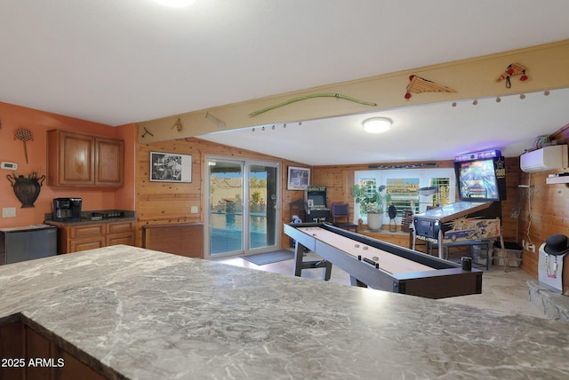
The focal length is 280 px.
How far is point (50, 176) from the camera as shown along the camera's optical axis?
362 centimetres

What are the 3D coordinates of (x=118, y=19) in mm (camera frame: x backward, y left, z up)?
(-1662, 986, 1018)

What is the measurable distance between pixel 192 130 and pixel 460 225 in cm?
430

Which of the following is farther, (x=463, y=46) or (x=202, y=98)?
(x=202, y=98)

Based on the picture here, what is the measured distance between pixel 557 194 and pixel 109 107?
5927 millimetres

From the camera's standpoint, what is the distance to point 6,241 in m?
2.99

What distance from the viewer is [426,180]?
5.86m

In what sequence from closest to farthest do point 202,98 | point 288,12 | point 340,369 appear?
point 340,369 < point 288,12 < point 202,98

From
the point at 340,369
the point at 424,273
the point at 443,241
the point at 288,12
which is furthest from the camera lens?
the point at 443,241

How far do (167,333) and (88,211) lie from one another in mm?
4224

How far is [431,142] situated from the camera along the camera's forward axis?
14.4 ft

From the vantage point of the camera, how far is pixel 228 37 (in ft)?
6.00

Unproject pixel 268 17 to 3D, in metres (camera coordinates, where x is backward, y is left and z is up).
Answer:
(-1.61, 0.09, 1.00)

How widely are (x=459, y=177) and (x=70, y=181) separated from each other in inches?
247

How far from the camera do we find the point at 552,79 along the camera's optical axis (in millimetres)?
1831

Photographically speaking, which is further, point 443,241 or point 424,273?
point 443,241

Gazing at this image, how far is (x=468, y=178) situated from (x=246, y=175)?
4173 millimetres

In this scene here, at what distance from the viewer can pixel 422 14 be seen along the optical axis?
1.55 metres

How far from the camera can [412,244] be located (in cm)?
510

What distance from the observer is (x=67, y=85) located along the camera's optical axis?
2711 millimetres

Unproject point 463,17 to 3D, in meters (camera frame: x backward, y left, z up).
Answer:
(-1.57, -1.00, 0.97)

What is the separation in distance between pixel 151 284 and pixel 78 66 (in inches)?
83.7
